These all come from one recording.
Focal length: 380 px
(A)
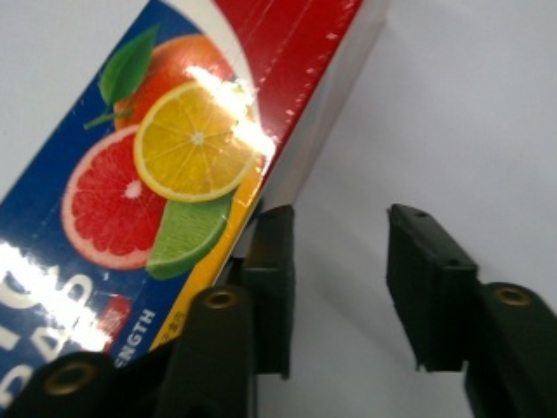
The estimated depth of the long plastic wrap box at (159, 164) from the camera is 93 mm.
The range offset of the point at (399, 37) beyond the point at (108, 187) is 78 mm.
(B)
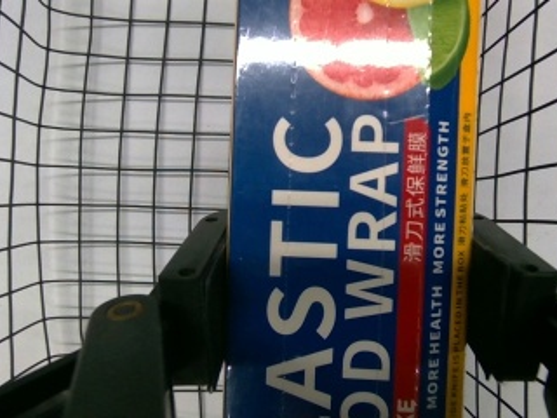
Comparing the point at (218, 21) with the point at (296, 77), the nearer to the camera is the point at (296, 77).
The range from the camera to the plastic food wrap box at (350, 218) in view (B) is 67 mm.
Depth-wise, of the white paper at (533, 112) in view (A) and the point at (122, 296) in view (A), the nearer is the point at (122, 296) in view (A).
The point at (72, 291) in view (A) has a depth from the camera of 85 mm.
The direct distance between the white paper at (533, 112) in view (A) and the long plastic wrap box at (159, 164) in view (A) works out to 162 mm.
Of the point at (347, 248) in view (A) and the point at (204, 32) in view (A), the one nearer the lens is the point at (204, 32) in view (A).
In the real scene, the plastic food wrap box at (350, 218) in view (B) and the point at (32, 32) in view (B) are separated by 145 mm, point to point.
